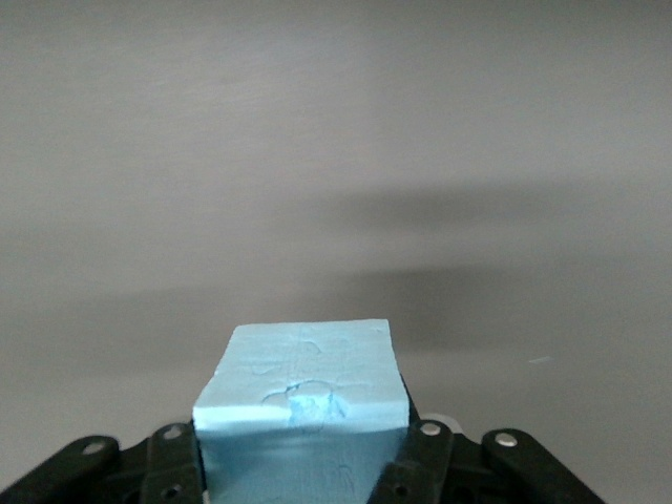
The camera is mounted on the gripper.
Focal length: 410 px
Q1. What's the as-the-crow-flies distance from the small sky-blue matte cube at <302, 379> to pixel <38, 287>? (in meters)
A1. 0.304

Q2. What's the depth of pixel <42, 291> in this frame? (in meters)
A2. 0.324

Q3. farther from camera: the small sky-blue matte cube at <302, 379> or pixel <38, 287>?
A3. pixel <38, 287>

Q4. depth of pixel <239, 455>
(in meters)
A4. 0.117

